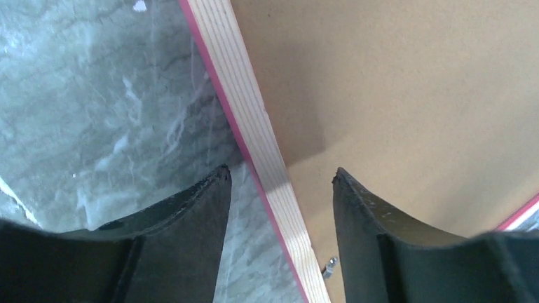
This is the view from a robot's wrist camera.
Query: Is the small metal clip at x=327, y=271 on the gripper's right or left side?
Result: right
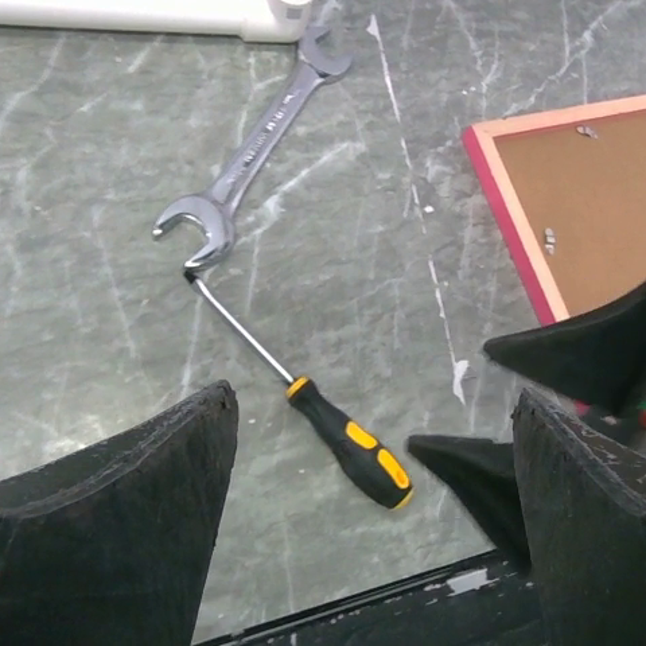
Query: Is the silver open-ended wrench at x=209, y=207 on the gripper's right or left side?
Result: left
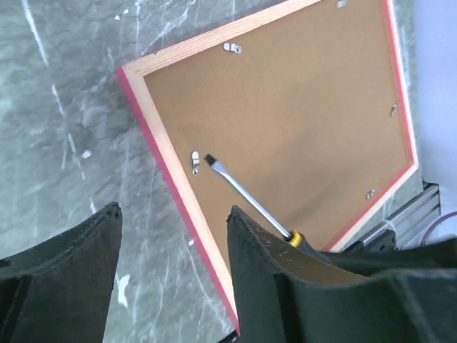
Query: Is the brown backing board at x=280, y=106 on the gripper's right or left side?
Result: right
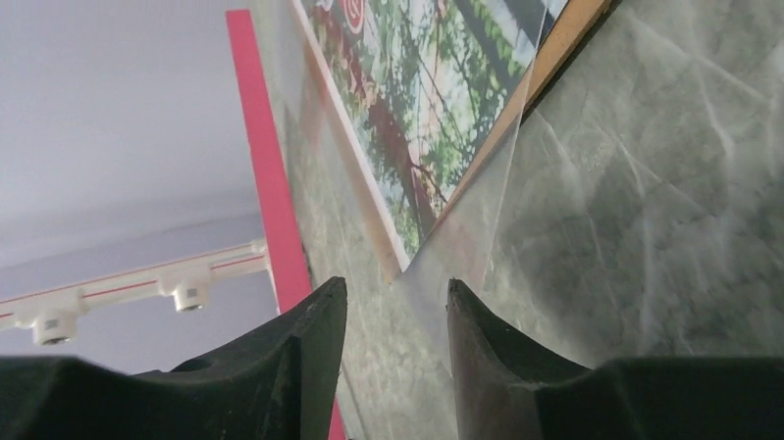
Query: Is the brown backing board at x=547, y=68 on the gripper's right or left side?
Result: right
